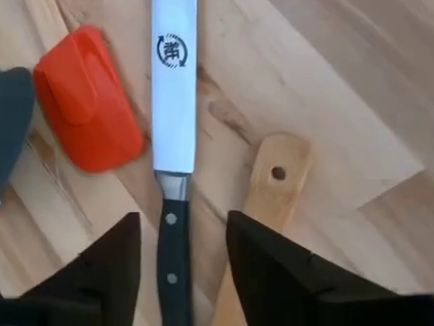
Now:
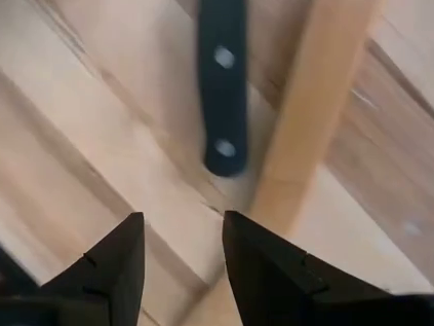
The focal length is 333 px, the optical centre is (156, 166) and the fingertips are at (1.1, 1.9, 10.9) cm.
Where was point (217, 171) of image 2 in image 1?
out of view
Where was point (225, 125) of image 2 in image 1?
[174, 319]
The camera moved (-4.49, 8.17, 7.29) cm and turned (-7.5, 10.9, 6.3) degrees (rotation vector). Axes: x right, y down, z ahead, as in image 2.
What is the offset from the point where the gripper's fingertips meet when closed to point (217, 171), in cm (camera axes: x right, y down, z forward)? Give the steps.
In image 1: out of view, so can't triangulate
Estimated depth ≈ 15.6 cm
Right of the camera = (x - centre x) × depth / focal length = (217 - 156) × 15.6 / 333 = 2.9 cm
Down from the camera = (y - centre y) × depth / focal length = (171 - 166) × 15.6 / 333 = 0.2 cm
From the fingertips = (right, down, depth) - fingertips = (2.9, 0.2, 15.6) - (1.1, 1.9, 10.9) = (1.8, -1.7, 4.7) cm
If I closed now, would that point be between the fingertips? no
